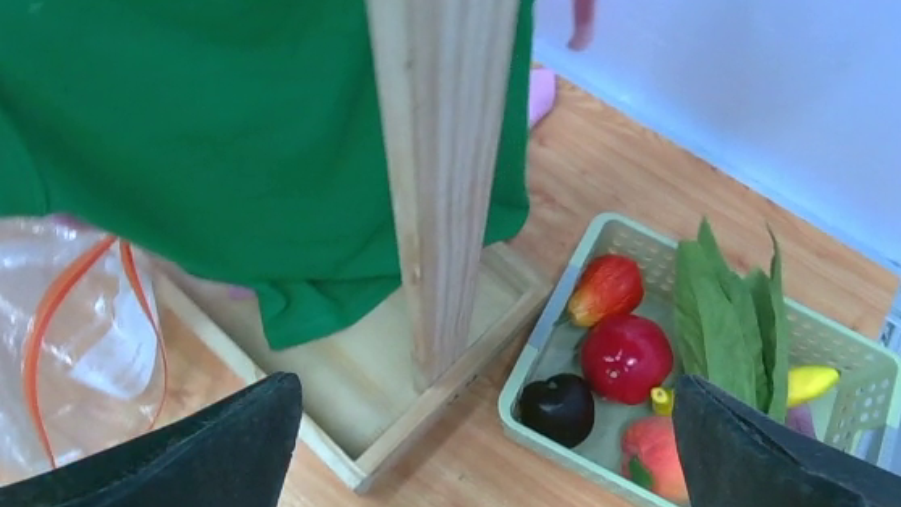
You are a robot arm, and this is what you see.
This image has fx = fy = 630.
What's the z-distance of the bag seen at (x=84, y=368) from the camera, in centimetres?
Roughly 51 centimetres from the viewpoint.
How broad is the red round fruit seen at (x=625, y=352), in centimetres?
Probably around 7 centimetres.
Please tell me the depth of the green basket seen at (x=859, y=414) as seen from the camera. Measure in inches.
About 21 inches.
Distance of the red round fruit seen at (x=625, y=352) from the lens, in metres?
That's 0.52 metres.
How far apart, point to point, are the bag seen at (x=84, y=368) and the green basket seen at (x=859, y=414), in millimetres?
Looks like 656 millimetres.
